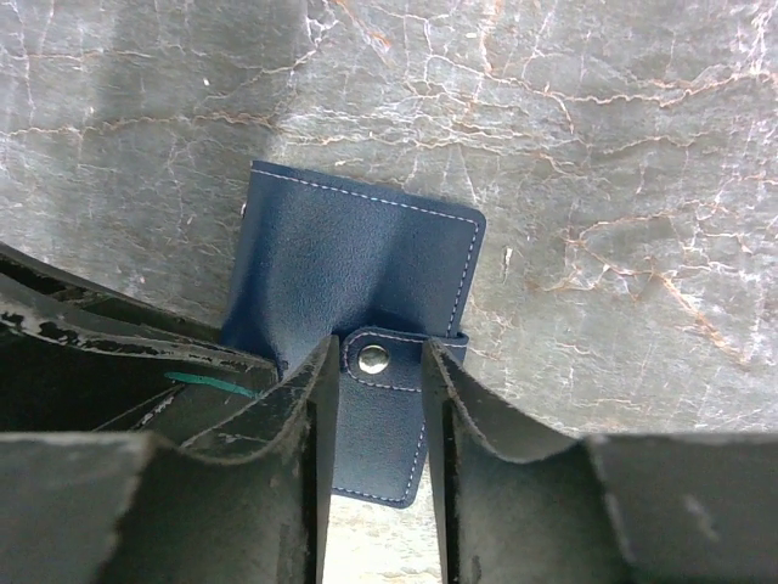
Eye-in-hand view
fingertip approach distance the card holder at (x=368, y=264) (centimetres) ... 2.7
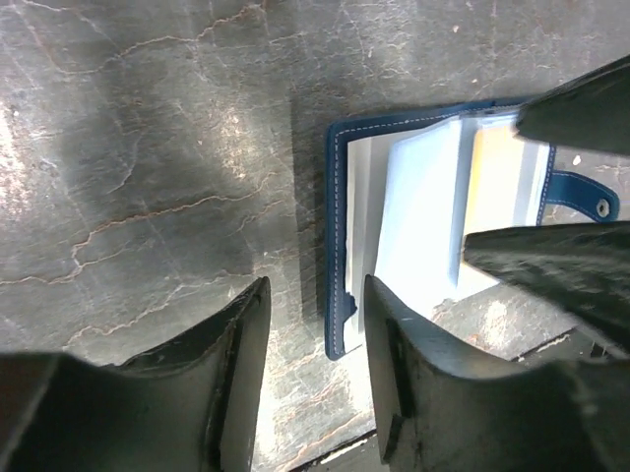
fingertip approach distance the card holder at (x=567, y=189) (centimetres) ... 8.8
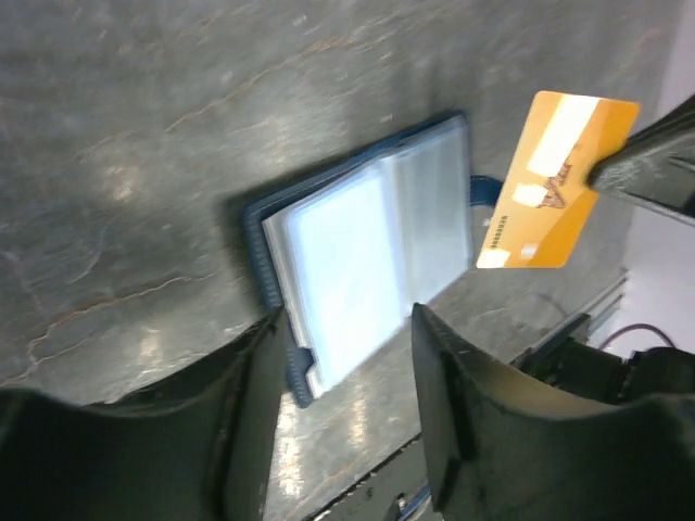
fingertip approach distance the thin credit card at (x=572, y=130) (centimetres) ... 7.8
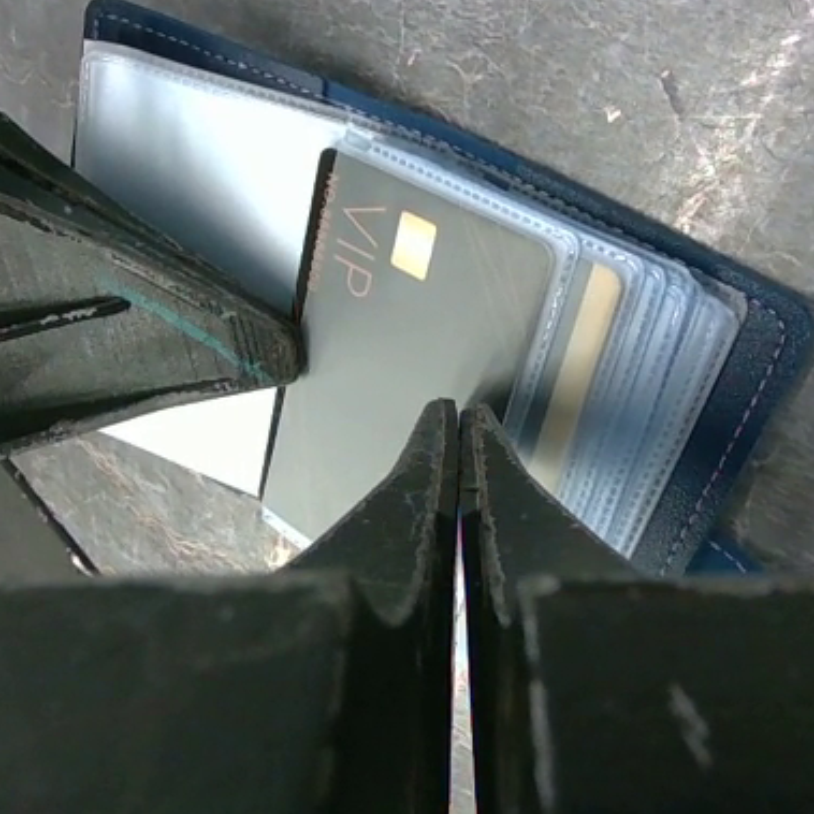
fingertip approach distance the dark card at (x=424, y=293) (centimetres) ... 2.2
